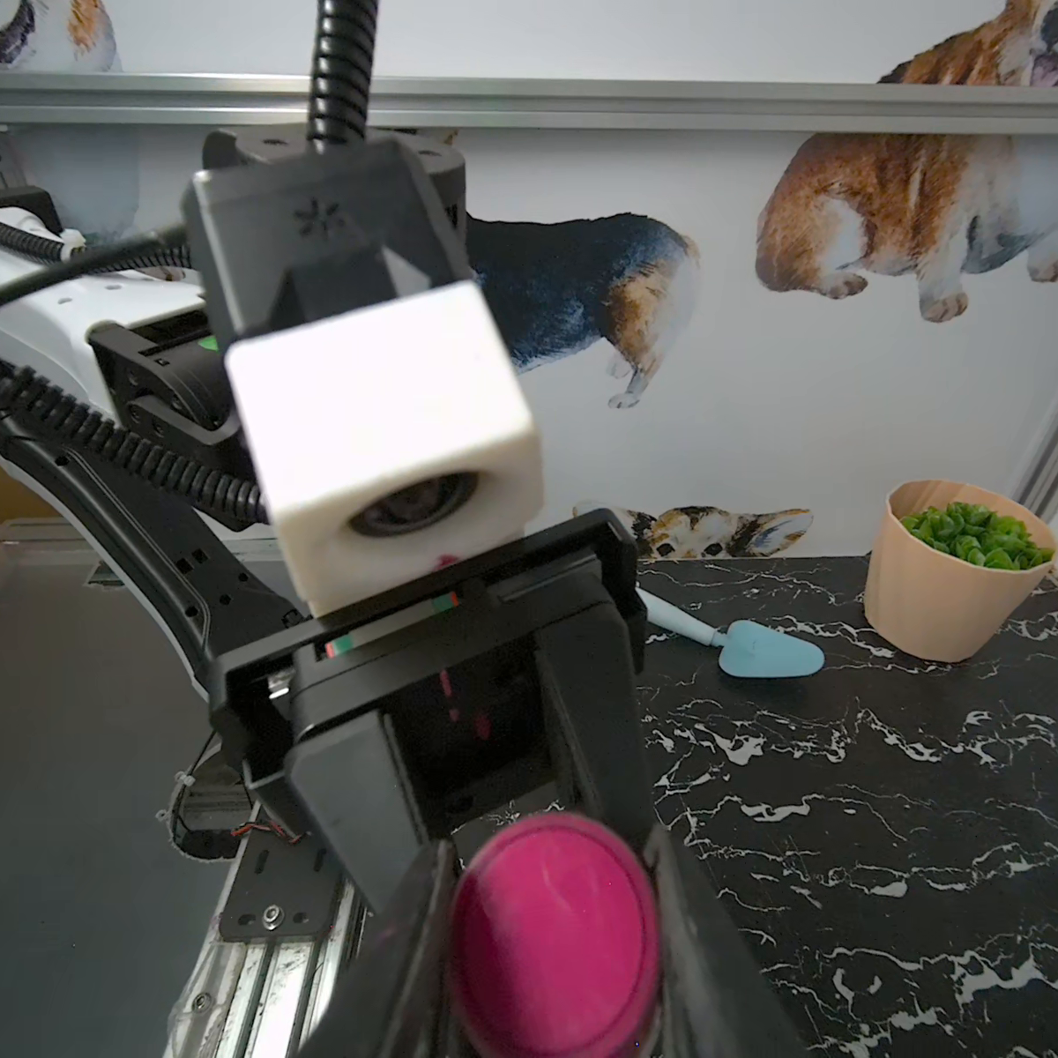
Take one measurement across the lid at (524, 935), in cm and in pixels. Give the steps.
Physical size ≈ 2.7 cm
Edge pixels: (451, 935), (659, 935)
Size in the image = 659 - 451 = 208 px
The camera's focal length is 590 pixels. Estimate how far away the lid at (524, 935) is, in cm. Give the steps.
Distance = focal length × physical size / size in the image = 590 × 2.7 / 208 = 7.7 cm
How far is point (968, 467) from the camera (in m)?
0.670
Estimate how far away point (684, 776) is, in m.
0.469
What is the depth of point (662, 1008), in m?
0.077
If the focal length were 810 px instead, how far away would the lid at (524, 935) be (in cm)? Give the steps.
Distance = focal length × physical size / size in the image = 810 × 2.7 / 208 = 10.5 cm
